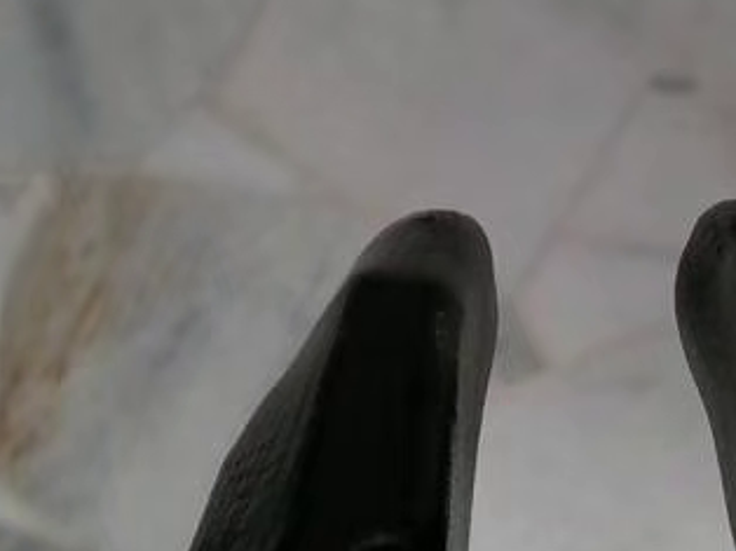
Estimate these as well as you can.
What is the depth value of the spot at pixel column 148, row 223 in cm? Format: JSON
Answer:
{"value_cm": 86.4}
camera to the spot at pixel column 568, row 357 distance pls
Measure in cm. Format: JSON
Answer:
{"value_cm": 71.0}
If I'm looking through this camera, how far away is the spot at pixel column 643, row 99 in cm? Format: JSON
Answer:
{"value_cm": 71.1}
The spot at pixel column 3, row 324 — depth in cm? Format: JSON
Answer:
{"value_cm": 91.7}
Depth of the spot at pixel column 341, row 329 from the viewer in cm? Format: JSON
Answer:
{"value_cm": 7.6}
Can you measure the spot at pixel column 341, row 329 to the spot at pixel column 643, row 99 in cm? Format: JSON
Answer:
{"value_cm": 68.5}
